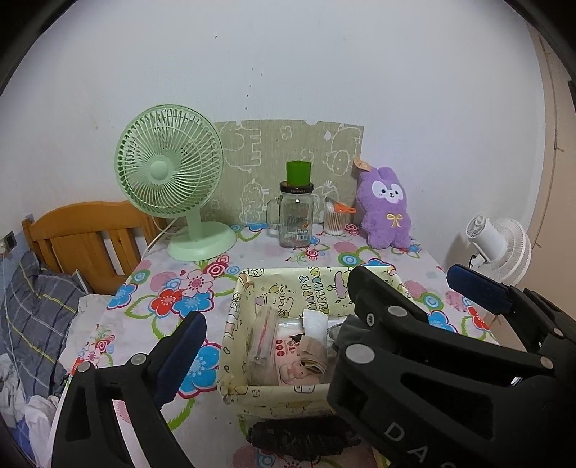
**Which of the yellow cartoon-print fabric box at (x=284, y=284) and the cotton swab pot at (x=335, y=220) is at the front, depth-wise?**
That's the yellow cartoon-print fabric box.

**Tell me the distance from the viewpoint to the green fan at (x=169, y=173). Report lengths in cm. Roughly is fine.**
The depth is 31 centimetres.

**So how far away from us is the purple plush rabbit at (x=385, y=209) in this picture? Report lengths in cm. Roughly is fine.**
It's 48 centimetres away.

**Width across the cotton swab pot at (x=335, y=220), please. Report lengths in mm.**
Approximately 64 millimetres.

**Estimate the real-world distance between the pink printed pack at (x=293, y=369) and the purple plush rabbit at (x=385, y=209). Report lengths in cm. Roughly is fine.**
Around 42 centimetres.

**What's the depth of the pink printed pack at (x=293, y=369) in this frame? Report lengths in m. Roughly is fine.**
Roughly 0.21 metres from the viewpoint.

